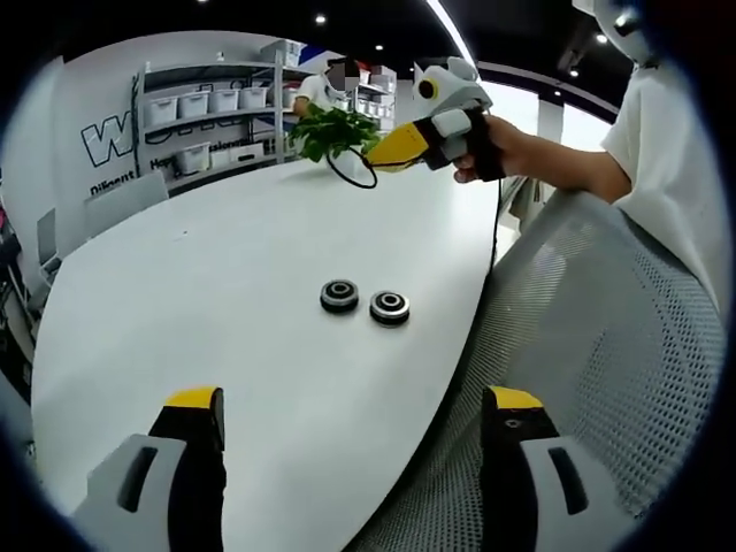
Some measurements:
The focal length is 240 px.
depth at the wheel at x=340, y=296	0.262 m
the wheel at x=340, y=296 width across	0.041 m
